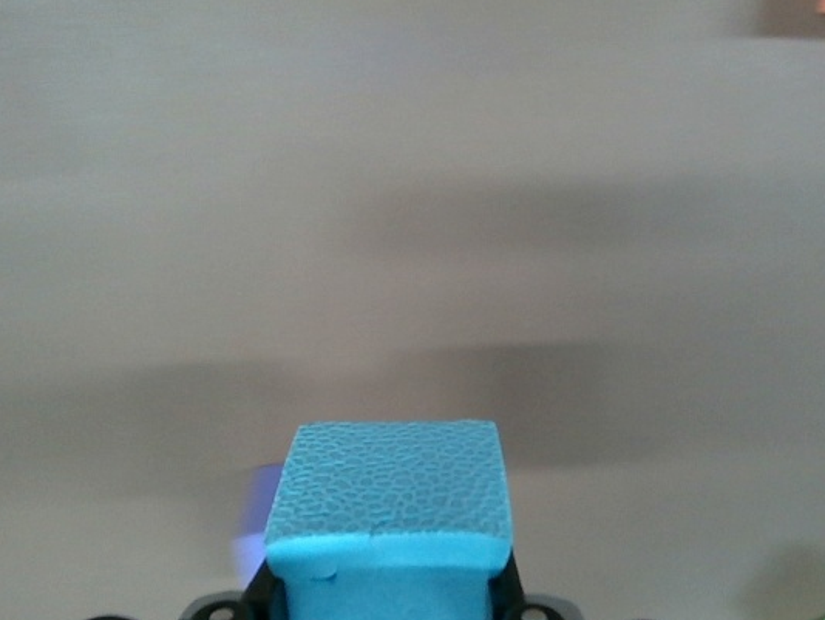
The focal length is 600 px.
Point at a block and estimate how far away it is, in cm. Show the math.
Pixel: (390, 531)
Edges: (272, 568), (501, 568)
Span in pixels = 501 - 272 = 229 px
True span ≈ 5.1 cm
Distance from the camera = focal length * true span / span in pixels = 600 * 5.1 / 229 = 13.4 cm
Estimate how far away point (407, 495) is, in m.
0.144
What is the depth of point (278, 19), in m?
0.250
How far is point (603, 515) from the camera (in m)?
0.358
